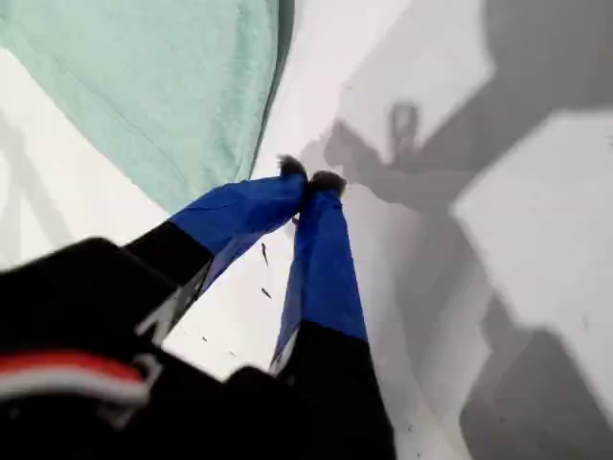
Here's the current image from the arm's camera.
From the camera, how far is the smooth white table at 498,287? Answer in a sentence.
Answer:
It's roughly 6.4 in from the lens.
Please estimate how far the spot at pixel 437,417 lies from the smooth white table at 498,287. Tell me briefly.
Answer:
2.4 in
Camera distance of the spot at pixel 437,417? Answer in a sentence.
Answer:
Its depth is about 7.3 in.
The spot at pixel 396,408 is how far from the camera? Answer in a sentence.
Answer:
The depth is 7.7 in.
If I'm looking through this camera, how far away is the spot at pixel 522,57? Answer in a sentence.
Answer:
I'd estimate 5.6 in.
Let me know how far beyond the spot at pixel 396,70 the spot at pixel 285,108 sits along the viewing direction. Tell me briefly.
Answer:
Just about 1.3 in.
